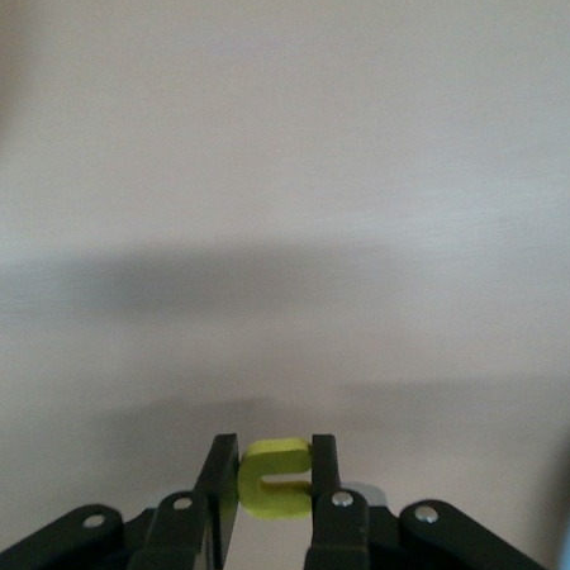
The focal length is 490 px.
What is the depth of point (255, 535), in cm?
22.1
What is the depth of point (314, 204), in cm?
21.2
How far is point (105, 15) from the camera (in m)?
0.210
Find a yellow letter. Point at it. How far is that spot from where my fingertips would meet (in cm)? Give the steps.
Where the fingertips would meet: at (274, 459), depth ≈ 16.4 cm
Yellow letter: at (252, 480), depth ≈ 15.0 cm
Forward = object depth − fingertip depth = 15.0 − 16.4 = -1.4 cm
Right of the fingertips ≈ -0.6 cm
Down from the fingertips ≈ 0.2 cm
Total distance = √(forward² + right² + down²) = √((-1.4)² + (-0.6)² + 0.2²) = 1.5 cm
